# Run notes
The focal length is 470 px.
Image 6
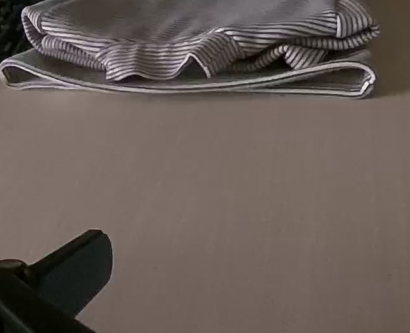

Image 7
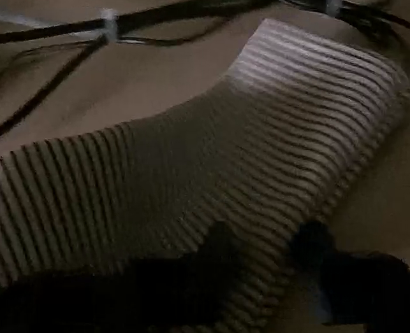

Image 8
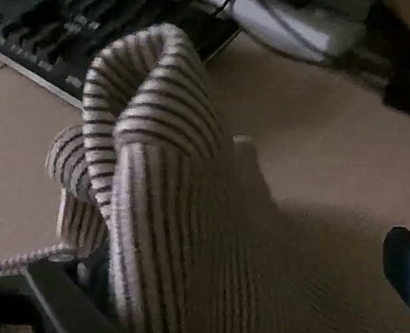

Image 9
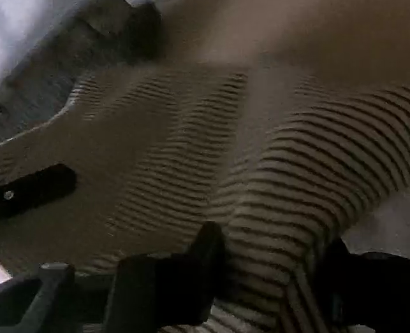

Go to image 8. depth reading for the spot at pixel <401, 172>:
31.4 centimeters
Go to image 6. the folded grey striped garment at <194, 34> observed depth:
35.4 centimeters
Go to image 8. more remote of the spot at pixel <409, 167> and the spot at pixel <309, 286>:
the spot at pixel <409, 167>
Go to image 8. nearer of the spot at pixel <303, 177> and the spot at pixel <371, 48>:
the spot at pixel <303, 177>
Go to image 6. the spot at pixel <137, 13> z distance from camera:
39.9 centimeters
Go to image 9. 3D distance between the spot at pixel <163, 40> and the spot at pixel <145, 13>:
7.6 centimeters
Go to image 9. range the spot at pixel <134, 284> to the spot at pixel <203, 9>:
34.8 centimeters
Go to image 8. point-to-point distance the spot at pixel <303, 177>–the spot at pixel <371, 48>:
16.7 centimeters
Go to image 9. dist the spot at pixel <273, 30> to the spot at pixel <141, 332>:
27.7 centimeters
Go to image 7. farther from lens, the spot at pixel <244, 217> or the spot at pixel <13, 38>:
the spot at pixel <13, 38>
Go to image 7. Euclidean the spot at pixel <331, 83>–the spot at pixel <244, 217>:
5.4 centimeters
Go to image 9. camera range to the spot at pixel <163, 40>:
43.1 centimeters
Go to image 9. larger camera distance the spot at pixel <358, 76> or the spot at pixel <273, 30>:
the spot at pixel <273, 30>
